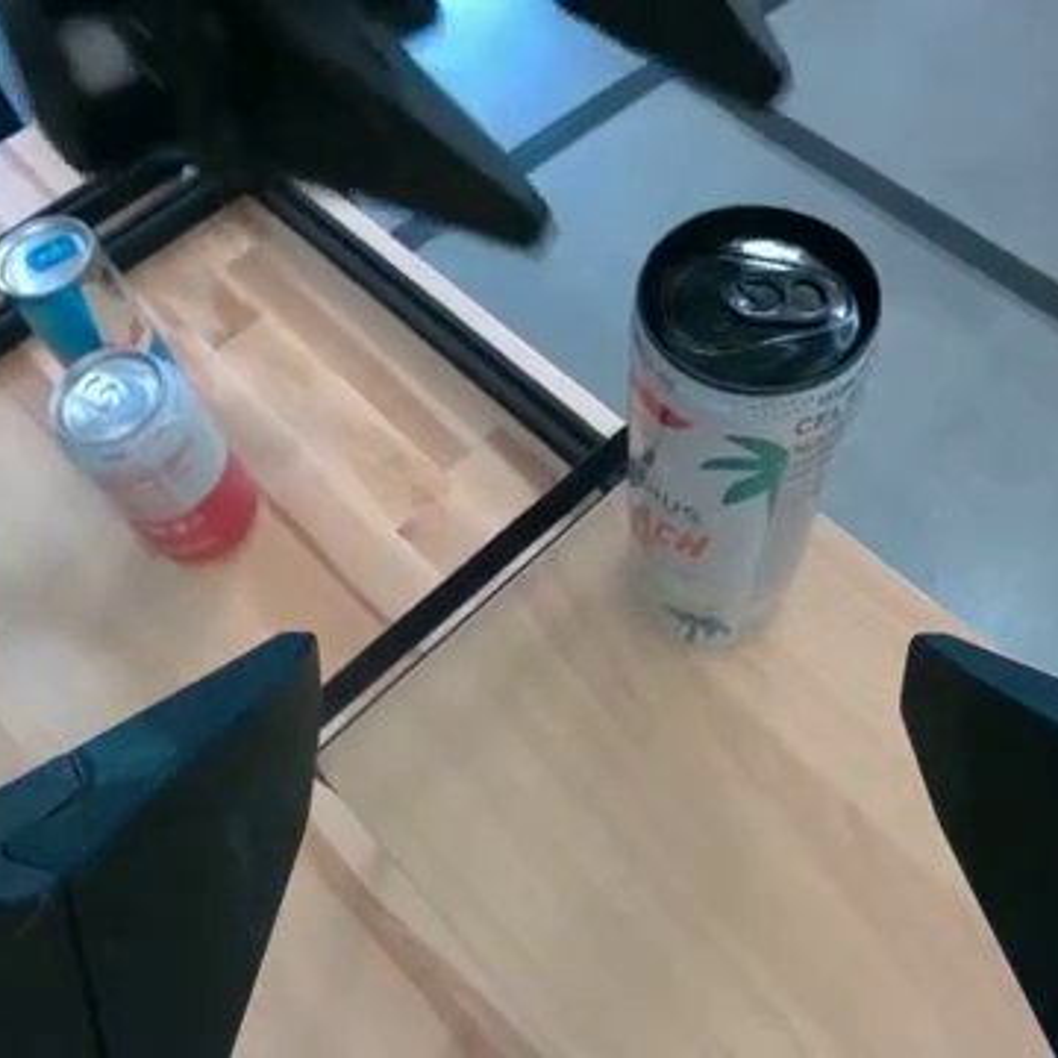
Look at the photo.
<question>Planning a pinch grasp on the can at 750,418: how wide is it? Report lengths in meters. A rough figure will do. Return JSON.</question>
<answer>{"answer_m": 0.05}</answer>
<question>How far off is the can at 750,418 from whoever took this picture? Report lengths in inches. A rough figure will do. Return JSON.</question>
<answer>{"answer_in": 8}</answer>
